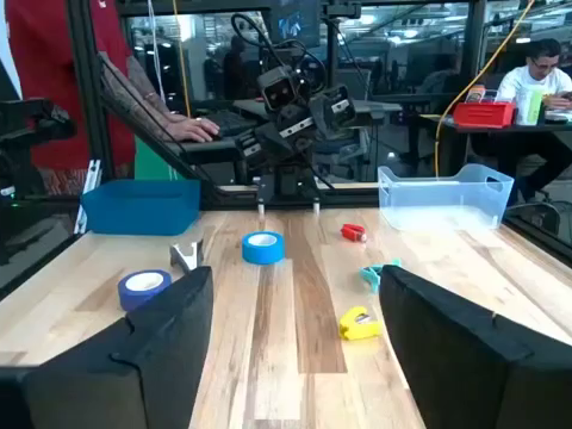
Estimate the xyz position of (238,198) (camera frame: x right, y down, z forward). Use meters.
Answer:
(-0.097, -0.033, 0.789)

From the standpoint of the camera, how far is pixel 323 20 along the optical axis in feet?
4.462

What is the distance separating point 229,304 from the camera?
1.477 feet

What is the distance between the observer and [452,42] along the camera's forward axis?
356.8 cm

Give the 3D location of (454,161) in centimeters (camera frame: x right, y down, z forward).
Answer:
(113.3, -35.7, 265.9)

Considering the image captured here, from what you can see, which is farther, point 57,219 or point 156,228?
point 57,219

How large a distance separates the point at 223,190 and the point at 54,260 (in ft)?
1.283

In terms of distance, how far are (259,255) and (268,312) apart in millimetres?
122

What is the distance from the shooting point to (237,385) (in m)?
0.330

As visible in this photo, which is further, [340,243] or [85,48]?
[85,48]

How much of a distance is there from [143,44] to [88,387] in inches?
155.16

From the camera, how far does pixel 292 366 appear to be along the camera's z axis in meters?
0.352

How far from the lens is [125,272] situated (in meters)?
0.525

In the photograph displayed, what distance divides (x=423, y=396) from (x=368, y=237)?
0.553 m

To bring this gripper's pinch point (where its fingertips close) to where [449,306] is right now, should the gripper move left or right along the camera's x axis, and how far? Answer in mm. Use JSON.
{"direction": "right", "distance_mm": 29}

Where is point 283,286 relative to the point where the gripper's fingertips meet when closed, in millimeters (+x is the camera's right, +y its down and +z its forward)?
(-9, 72, 379)

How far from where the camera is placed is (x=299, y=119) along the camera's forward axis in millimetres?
573

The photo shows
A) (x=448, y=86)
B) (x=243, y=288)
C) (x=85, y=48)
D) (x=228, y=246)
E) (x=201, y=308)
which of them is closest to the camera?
(x=201, y=308)

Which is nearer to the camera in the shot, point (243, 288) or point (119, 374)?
point (119, 374)

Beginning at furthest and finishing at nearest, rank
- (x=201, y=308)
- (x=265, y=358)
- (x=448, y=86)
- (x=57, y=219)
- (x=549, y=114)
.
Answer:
(x=448, y=86), (x=549, y=114), (x=57, y=219), (x=265, y=358), (x=201, y=308)

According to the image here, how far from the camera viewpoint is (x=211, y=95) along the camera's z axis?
3519 mm

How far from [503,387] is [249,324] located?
0.370 m

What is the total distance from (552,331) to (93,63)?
30.66 inches

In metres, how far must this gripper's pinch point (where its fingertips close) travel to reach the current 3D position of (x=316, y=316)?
0.332

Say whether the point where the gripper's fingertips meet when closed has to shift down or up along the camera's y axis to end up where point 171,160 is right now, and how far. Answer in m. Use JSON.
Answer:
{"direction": "up", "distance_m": 0.124}

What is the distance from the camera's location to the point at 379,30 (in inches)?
139.91

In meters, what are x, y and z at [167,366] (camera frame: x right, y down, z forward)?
(-0.021, 0.027, 0.068)
